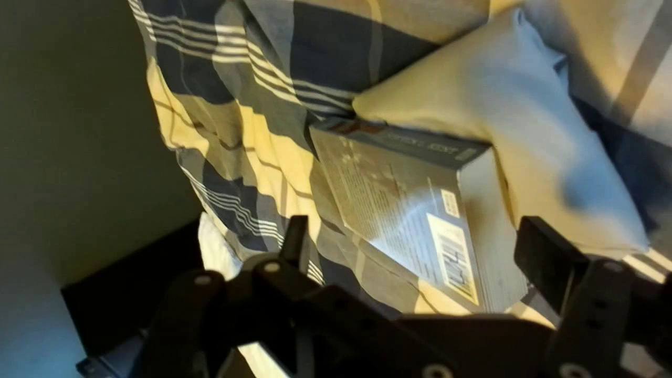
> Roughly how much farther back than the folded fabric cloth at pixel (531,132) is the white barcode label at pixel (452,258) in centimetres? A rough figure will do.
5
> Is it the point at (133,342) or the point at (219,118) that's closer to the camera?
point at (219,118)
> Need depth of the point at (648,213) from the camera. [centimetres] A rough figure will do.
18
> The point at (489,119) vs the point at (74,280): is the first one farther from the camera?
No
> I'd like the distance from the camera to the point at (174,129). [centimetres] A rough figure will do.
66
> Now find how far the white barcode label at pixel (452,258) is from the folded fabric cloth at pixel (531,132). [centimetres] A rough figure will do.
8
